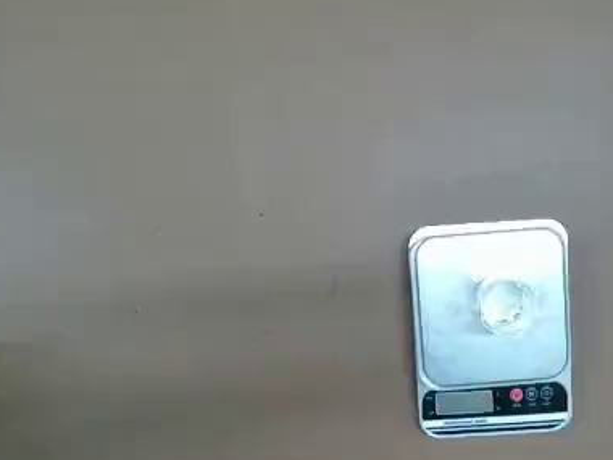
The overall length of the scale works out to 20.1 centimetres.
The span of the scale from edge to edge is 14.4 centimetres.
Seen from the camera, the scale lies at a depth of 56.8 centimetres.
